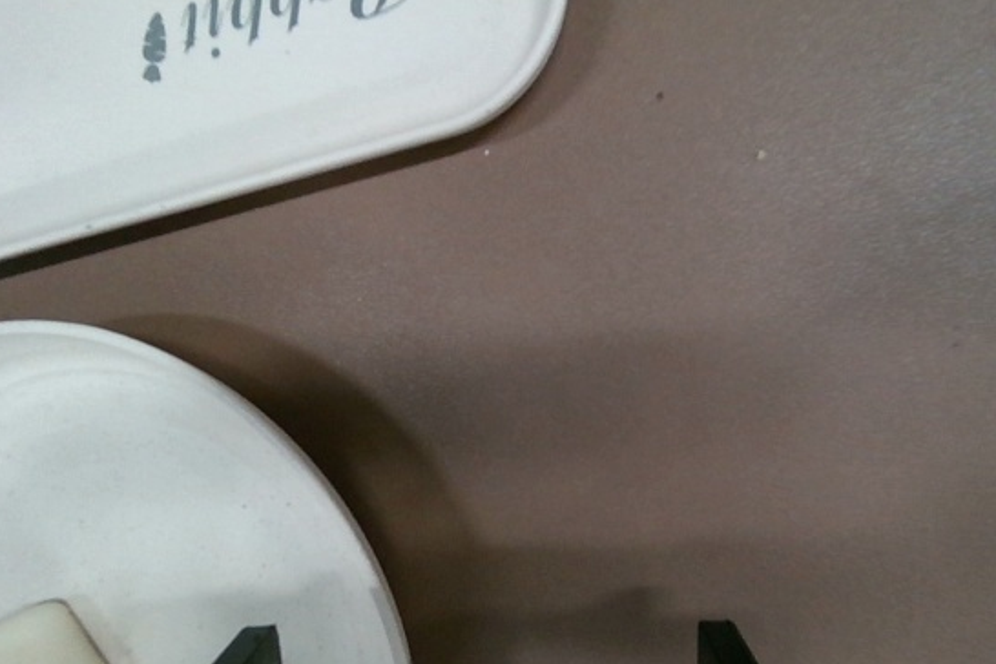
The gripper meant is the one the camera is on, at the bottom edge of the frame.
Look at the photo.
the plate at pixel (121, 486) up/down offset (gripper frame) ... up 2.6 cm
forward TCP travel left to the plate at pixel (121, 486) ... 3.7 cm
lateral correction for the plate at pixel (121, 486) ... left
